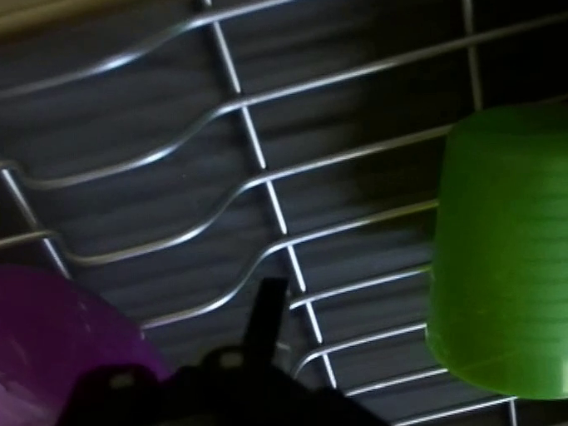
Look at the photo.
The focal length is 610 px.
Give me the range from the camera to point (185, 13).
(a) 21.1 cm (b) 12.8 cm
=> (a) 21.1 cm
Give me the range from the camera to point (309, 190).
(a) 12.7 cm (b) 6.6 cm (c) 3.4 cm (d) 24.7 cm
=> (d) 24.7 cm
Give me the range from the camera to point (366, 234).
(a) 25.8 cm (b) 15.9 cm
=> (a) 25.8 cm
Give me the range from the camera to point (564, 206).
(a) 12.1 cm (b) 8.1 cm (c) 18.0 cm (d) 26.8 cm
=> (c) 18.0 cm
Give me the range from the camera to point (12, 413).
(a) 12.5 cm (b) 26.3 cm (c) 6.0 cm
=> (b) 26.3 cm
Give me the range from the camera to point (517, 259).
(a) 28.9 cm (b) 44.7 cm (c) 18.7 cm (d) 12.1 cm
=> (c) 18.7 cm
